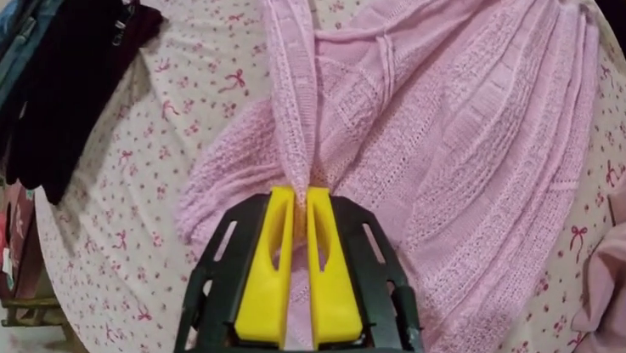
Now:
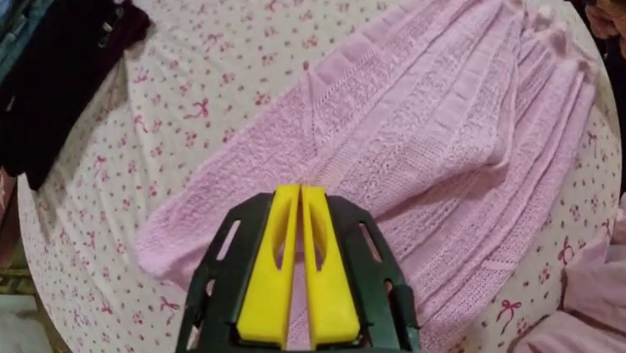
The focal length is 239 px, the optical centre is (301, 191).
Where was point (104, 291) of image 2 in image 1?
[139, 295]
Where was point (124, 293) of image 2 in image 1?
[164, 292]
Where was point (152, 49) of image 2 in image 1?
[170, 41]
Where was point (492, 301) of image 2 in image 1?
[563, 228]
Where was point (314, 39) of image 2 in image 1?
[340, 3]
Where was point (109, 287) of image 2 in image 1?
[146, 289]
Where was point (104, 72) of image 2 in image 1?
[120, 73]
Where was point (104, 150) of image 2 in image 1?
[130, 143]
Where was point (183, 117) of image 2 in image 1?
[217, 92]
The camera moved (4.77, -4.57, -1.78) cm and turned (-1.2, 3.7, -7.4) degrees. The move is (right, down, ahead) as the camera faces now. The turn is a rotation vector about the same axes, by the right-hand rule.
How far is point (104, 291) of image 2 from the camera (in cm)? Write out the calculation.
Same point in image 1: (139, 295)
Lens distortion: too large to triangulate
Estimated depth ≈ 25.8 cm
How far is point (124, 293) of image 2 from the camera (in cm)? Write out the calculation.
Same point in image 1: (164, 292)
Lens distortion: too large to triangulate
Estimated depth ≈ 25.0 cm
